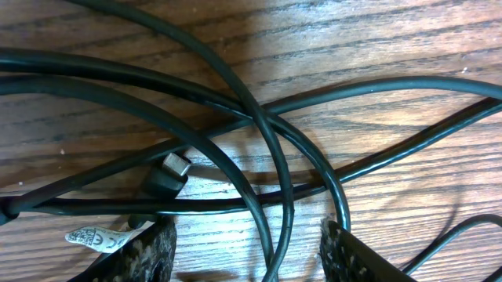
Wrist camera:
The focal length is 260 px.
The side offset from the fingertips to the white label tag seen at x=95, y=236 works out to 5.0 centimetres to the left.
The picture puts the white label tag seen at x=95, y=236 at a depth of 8.2 centimetres.
